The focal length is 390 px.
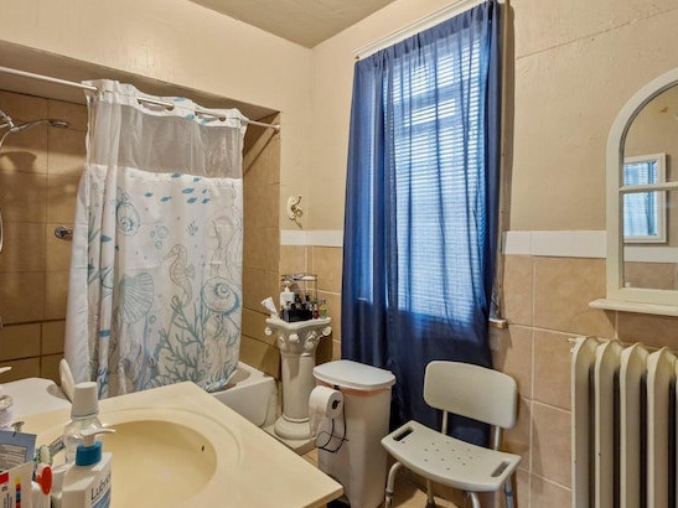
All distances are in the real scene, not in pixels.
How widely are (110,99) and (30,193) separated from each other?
932 millimetres

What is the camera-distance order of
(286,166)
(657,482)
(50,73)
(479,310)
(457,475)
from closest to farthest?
(657,482), (457,475), (479,310), (50,73), (286,166)

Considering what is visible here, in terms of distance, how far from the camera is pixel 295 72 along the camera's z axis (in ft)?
7.83

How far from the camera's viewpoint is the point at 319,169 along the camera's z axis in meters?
2.37

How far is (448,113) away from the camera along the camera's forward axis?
1.63 metres

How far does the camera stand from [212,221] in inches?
81.3

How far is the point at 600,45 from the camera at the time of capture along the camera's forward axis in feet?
4.24

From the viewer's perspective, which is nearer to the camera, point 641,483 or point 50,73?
point 641,483

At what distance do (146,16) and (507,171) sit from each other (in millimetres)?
1788

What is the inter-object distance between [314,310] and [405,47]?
141 cm

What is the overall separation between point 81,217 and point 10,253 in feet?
2.79

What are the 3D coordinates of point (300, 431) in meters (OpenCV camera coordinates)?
(-0.21, 0.95, 2.13)

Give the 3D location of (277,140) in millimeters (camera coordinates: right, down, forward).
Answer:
(-374, -686, 2363)

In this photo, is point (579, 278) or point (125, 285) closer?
point (579, 278)

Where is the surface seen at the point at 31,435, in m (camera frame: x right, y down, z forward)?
(-0.42, 0.25, 0.55)

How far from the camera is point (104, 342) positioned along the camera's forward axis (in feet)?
5.79

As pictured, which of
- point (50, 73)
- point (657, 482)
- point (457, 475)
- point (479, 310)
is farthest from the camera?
point (50, 73)

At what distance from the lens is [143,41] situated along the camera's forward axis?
1.84 metres

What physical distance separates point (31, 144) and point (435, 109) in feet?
7.19

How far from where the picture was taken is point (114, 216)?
1764 mm

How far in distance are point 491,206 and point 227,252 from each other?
1331mm

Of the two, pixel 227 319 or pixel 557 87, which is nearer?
pixel 557 87

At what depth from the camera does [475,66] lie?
1533 mm
